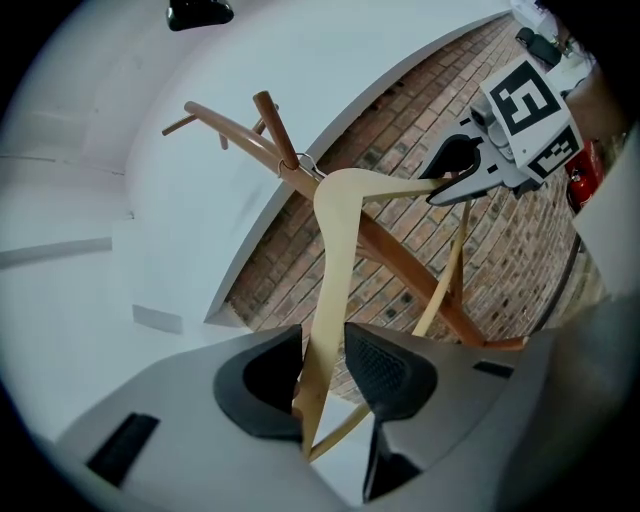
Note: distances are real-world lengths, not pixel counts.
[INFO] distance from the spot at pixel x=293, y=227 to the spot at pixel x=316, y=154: 23.6 centimeters
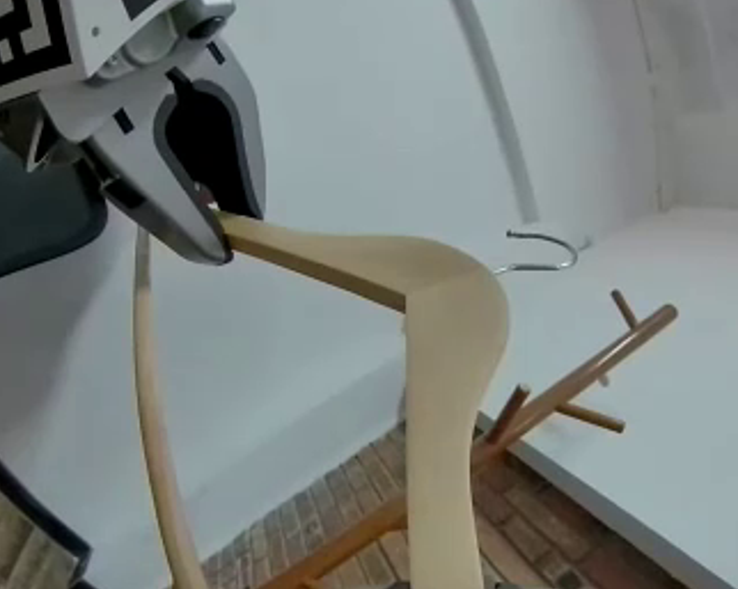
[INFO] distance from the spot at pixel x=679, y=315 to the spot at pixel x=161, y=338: 125.5 centimeters
